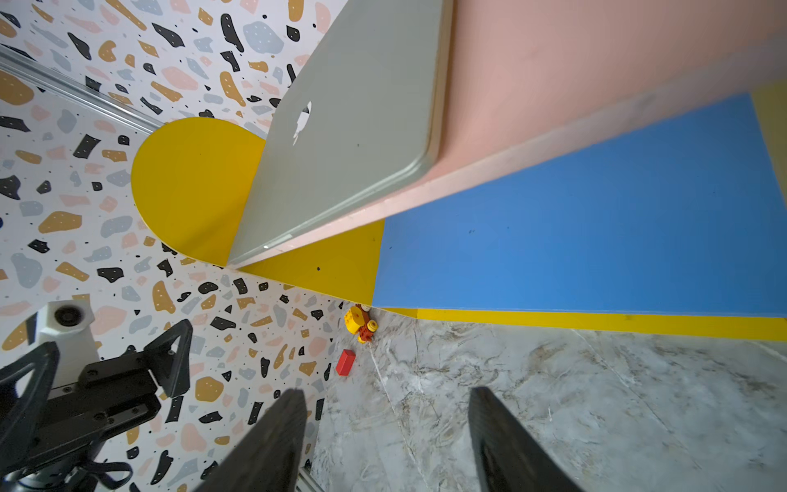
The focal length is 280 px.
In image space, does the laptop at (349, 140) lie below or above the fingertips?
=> Above.
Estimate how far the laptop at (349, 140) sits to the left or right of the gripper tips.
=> 2 centimeters to the left.
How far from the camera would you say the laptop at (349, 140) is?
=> 15 centimeters.
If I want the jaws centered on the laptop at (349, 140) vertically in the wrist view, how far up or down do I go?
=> 7 centimeters up.
